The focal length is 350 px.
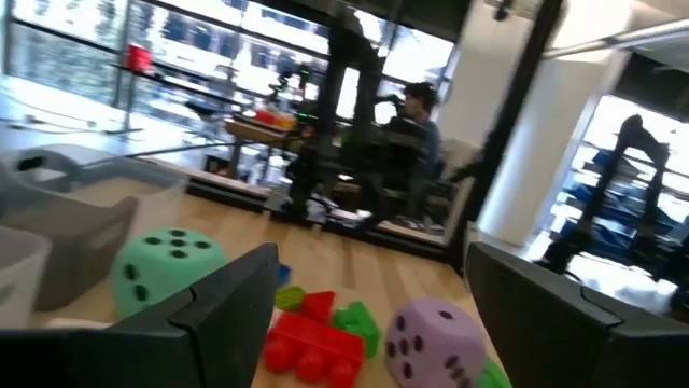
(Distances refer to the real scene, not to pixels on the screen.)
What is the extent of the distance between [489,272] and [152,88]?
4739 millimetres

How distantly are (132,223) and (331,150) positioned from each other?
37.5 cm

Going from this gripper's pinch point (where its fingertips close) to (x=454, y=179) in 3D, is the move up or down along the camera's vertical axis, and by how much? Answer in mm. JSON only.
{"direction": "up", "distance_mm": 56}

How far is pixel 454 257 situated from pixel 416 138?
1.121ft

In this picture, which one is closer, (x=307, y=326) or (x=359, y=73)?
(x=307, y=326)

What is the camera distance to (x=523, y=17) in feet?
13.17

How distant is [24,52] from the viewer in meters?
3.98

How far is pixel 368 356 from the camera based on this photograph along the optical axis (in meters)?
0.39

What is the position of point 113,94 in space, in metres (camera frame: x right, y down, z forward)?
(-2.782, -1.227, 4.116)

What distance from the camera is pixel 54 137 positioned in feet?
10.30

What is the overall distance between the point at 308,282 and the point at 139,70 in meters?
3.92

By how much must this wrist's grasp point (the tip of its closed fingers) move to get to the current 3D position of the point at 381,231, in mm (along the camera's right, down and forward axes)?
(68, 57, 672)

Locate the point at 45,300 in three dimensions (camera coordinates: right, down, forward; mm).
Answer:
(-279, 95, 320)

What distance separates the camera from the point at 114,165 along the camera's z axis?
0.64m

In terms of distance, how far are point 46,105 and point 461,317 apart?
477.6 centimetres

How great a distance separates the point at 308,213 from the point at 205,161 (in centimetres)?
207.7

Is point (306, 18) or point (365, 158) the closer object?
point (365, 158)

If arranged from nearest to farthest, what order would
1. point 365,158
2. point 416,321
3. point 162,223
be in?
point 416,321 → point 162,223 → point 365,158

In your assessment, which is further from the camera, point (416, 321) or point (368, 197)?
point (368, 197)

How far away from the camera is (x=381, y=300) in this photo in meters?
0.53

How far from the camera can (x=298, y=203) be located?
73.2 centimetres

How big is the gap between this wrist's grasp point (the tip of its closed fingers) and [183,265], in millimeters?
273

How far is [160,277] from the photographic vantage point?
320 mm

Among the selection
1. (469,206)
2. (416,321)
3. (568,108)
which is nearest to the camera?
(416,321)

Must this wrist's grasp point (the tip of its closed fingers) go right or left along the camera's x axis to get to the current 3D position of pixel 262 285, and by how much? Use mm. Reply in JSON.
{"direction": "left", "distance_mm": 32}

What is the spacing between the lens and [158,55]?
4.01 meters

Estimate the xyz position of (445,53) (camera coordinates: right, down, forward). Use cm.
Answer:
(119.5, -174.9, 422.3)
